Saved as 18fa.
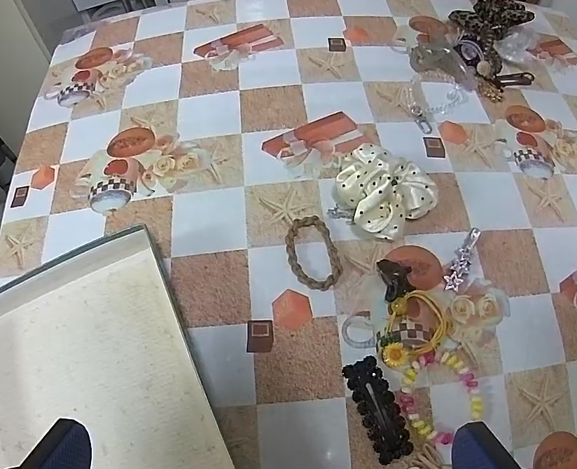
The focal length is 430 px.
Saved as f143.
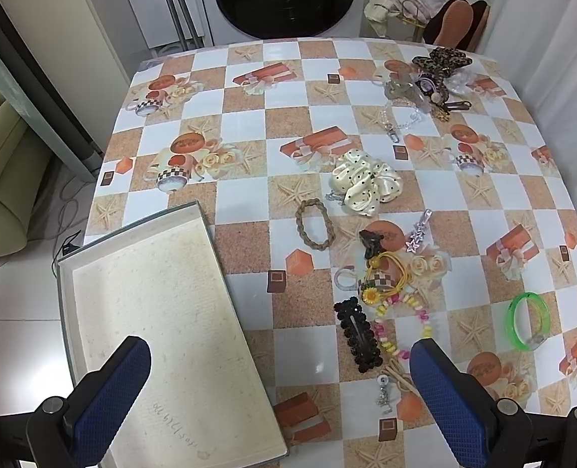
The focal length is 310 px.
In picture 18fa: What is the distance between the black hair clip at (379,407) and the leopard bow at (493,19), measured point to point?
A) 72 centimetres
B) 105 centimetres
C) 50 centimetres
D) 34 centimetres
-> C
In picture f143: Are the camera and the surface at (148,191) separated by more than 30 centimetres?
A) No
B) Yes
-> B
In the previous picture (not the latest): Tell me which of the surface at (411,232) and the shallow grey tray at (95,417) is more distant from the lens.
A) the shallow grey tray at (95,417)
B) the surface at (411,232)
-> B
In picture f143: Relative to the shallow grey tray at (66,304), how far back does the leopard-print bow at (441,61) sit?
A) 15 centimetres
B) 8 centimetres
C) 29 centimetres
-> A
